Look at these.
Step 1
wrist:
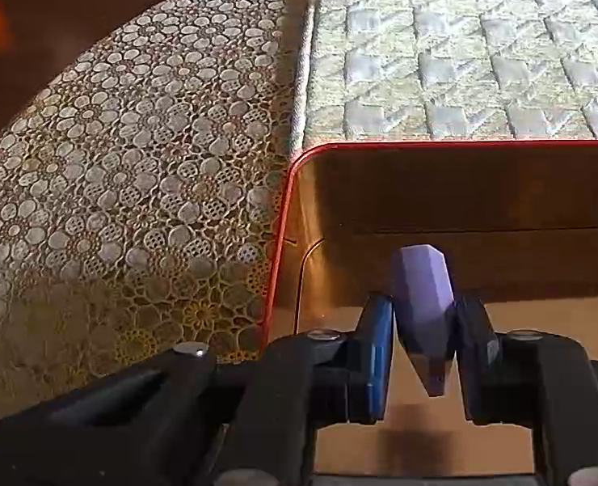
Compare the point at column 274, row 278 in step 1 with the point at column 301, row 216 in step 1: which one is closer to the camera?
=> The point at column 274, row 278 in step 1
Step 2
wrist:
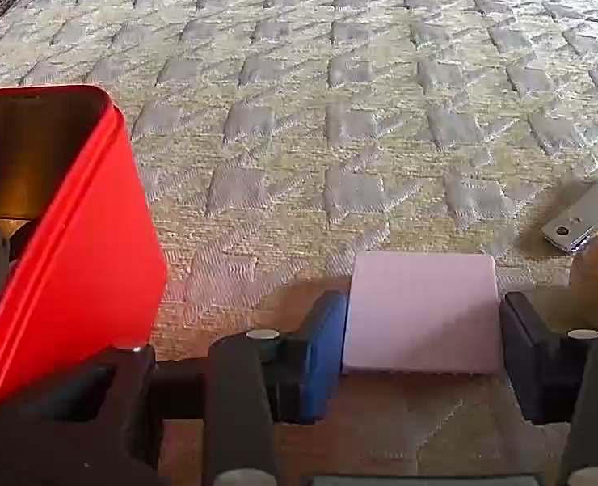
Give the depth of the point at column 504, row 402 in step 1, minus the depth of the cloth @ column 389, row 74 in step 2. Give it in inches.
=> -6.9 inches
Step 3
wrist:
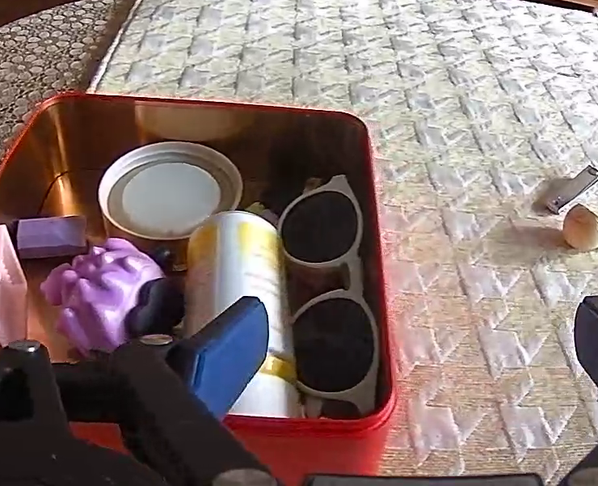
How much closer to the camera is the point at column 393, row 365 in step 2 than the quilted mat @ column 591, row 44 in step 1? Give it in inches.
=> 7.5 inches
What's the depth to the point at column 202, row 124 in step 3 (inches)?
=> ~12.7 inches
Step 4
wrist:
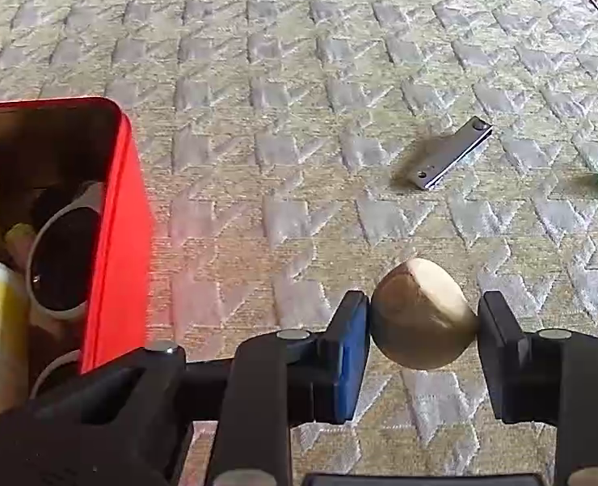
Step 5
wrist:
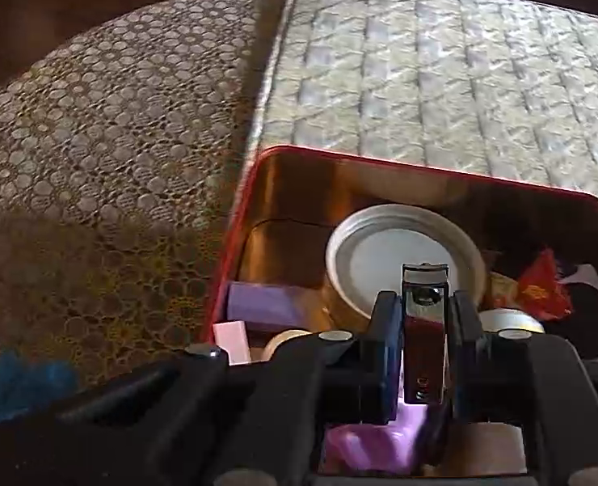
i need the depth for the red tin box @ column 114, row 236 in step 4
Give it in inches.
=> ~8.0 inches
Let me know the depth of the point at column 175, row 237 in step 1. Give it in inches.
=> ~11.2 inches
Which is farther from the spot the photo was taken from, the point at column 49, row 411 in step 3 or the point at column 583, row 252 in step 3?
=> The point at column 583, row 252 in step 3
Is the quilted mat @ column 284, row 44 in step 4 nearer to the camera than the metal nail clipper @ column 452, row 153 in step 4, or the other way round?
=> The metal nail clipper
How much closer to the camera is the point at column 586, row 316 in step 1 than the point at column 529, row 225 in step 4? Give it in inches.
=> 2.1 inches
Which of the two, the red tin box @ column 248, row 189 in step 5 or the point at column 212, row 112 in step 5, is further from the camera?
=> The point at column 212, row 112 in step 5
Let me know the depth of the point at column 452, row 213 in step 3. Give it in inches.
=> ~14.0 inches
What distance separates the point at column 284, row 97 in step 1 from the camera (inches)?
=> ~13.4 inches
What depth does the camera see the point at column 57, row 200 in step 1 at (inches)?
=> ~12.2 inches
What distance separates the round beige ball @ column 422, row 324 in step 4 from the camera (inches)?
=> ~5.5 inches
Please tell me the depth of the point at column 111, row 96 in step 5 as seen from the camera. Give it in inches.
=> ~15.8 inches
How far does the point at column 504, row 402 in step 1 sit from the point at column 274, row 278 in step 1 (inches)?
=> ~3.6 inches
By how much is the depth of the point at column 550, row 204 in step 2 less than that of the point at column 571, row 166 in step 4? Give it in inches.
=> 3.8 inches
